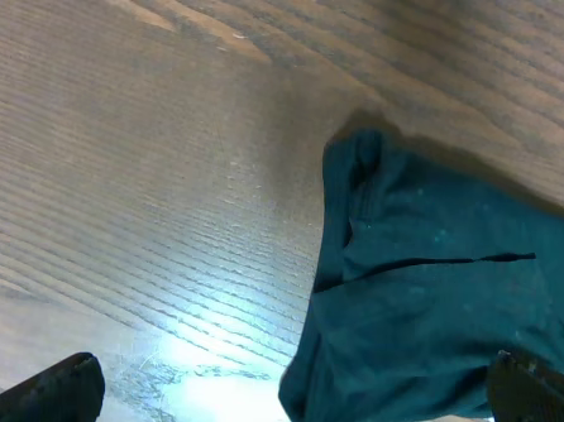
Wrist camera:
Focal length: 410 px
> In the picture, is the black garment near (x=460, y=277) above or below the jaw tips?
Above
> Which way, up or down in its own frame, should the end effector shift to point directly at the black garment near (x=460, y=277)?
Down
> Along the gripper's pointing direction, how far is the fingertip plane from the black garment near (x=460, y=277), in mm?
138 mm
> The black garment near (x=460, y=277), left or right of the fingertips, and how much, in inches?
Right 3.9 in
